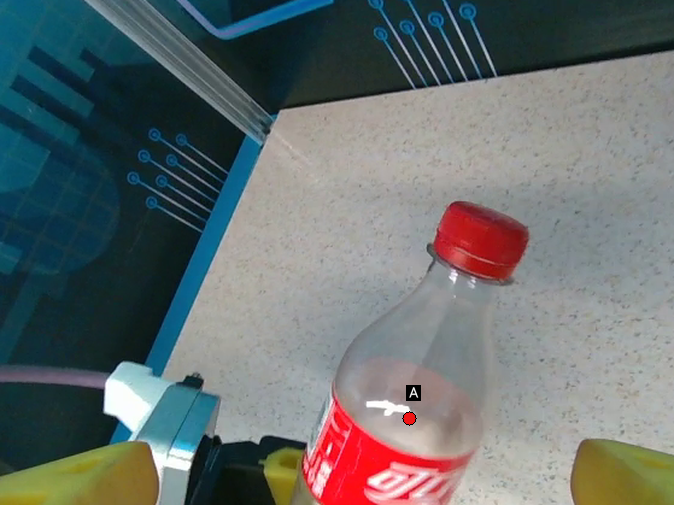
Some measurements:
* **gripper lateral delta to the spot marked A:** 17 millimetres to the right.
